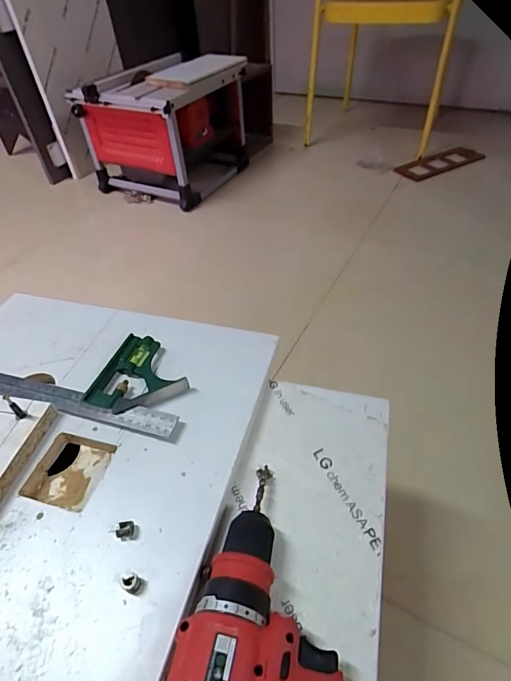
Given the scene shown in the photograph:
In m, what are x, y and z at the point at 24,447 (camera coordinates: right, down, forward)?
(-0.213, 0.099, 0.372)

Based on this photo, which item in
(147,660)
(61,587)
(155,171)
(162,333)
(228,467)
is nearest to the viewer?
(147,660)

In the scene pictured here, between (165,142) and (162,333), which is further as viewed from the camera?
(165,142)

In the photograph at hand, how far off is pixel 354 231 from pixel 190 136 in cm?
54.3

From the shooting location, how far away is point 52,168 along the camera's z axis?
1341 mm

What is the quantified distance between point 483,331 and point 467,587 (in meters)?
0.704

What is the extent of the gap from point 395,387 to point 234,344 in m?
0.795

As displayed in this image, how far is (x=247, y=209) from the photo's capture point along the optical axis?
1204 millimetres

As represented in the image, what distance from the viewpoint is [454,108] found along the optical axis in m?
1.777

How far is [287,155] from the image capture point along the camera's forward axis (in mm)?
1490

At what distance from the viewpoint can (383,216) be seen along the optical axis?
1184 mm

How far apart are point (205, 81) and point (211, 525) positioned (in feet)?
3.781

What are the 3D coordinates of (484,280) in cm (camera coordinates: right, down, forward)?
(57.9, -15.2, 102.0)

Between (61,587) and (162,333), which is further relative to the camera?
(162,333)

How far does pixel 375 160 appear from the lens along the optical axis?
137.6 centimetres

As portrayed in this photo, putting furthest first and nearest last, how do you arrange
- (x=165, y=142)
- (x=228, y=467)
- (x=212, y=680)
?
(x=165, y=142) > (x=228, y=467) > (x=212, y=680)

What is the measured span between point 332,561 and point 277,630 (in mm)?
77

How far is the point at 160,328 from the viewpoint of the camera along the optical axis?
48.5 cm

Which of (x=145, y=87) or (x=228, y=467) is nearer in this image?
(x=228, y=467)

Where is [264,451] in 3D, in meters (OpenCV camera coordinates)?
(0.009, 0.108, 0.391)

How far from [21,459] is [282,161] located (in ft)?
4.621

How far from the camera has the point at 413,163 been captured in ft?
4.488

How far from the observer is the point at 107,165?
4.013 feet
